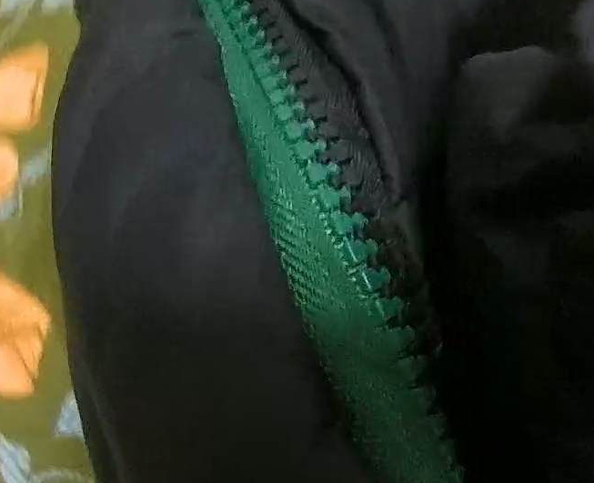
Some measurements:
the depth at point (x=133, y=256)?
=> 85 millimetres.
the depth at point (x=228, y=285)?
=> 83 millimetres.
the depth at point (x=18, y=199)?
=> 183 millimetres.
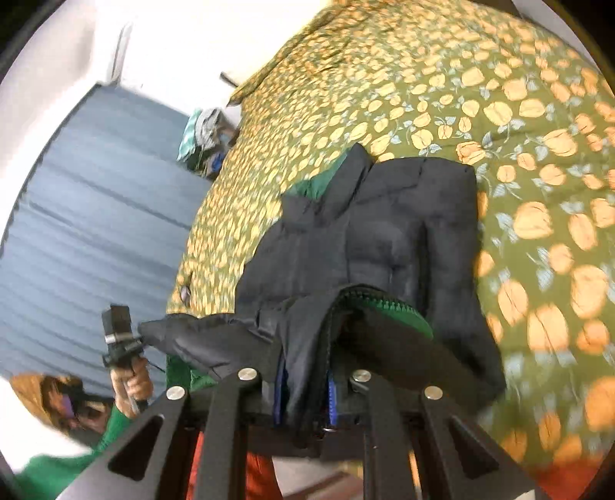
the depth at point (x=195, y=245)?
=> 1199 millimetres.
the depth at point (x=145, y=306)?
=> 1720 millimetres.
the depth at point (x=174, y=261)?
=> 1931 millimetres.
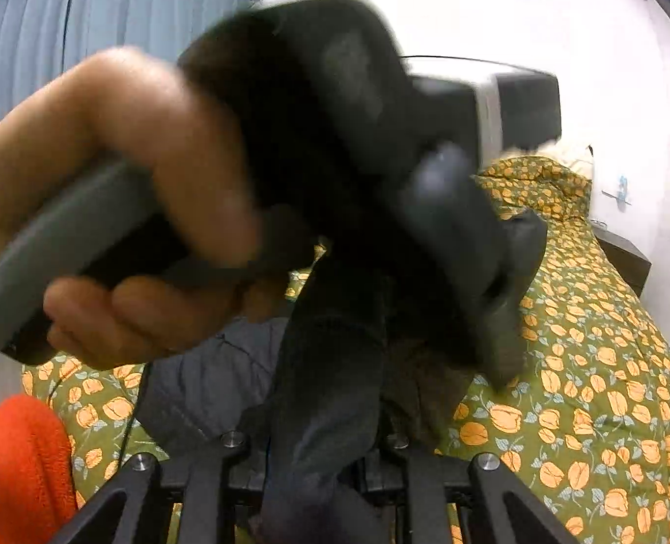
the depth at point (x=517, y=416)?
=> 282 millimetres.
the depth at point (x=494, y=429)?
=> 270 millimetres.
the depth at point (x=529, y=311)?
=> 480 millimetres.
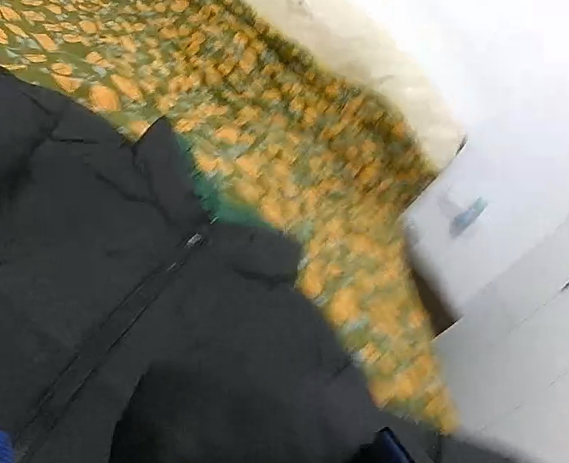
the depth at point (x=213, y=283)?
=> 362 millimetres.
the depth at point (x=203, y=56)?
=> 1178 millimetres.
the depth at point (x=108, y=106)?
=> 496 millimetres.
